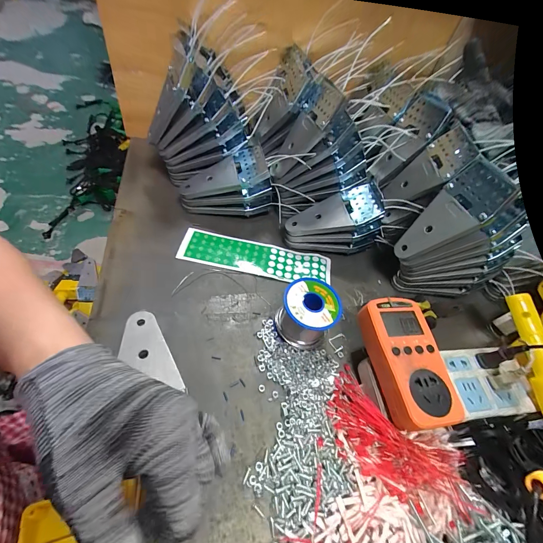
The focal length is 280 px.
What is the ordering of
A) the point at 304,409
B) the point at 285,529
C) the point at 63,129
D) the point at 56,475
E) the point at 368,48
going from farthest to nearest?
1. the point at 63,129
2. the point at 368,48
3. the point at 304,409
4. the point at 285,529
5. the point at 56,475

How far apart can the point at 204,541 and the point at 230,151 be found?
1.510ft

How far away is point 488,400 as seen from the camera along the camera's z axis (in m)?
0.32

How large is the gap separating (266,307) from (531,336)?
1.057 feet

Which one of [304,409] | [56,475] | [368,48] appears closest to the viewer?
[56,475]

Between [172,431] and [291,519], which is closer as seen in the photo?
[172,431]

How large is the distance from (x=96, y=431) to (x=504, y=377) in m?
0.40

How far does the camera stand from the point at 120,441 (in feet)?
0.48

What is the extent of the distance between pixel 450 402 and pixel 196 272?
1.049 ft

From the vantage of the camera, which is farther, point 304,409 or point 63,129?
point 63,129

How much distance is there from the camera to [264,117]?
46.4 centimetres

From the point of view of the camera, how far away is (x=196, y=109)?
0.40 meters

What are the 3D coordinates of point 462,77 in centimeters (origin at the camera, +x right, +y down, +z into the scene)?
(27.1, -27.5, 40.4)

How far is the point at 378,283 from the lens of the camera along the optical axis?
1.444 feet

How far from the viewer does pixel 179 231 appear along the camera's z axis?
42.8cm

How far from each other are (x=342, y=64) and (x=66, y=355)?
49.5cm

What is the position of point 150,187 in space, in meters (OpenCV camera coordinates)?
(-0.208, -0.145, 0.491)

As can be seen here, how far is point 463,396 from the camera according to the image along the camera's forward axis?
12.39 inches

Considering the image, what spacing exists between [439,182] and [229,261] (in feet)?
0.98

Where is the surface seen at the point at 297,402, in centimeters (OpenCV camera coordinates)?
(2.7, 13.9, 30.4)

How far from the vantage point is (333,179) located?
43.6 cm

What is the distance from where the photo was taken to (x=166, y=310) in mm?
348
